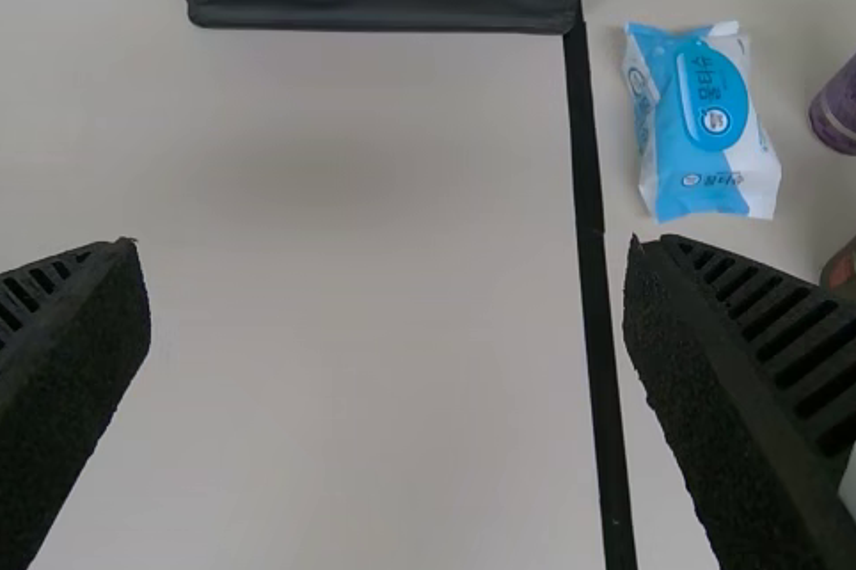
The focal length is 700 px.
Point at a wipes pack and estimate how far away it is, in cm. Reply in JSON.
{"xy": [709, 160], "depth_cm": 43.9}
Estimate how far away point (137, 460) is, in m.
0.408
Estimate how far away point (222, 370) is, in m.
0.430
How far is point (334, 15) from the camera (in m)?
0.528
